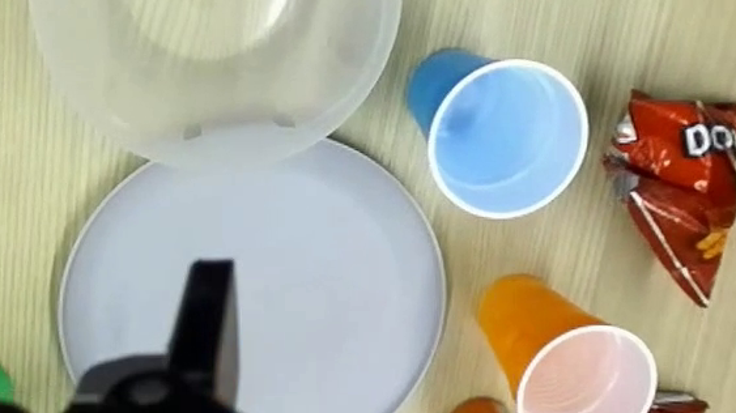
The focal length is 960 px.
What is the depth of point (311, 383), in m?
0.695
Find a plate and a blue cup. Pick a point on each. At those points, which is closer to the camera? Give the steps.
Plate: at (320, 288), depth: about 67.2 cm
Blue cup: at (503, 137), depth: about 60.4 cm
Comparison: 60.4 < 67.2
Answer: blue cup
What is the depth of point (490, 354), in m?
0.717
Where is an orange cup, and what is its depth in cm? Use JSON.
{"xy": [562, 361], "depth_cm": 63.7}
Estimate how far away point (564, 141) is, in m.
0.569
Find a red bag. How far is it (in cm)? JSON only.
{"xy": [679, 183], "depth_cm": 62.9}
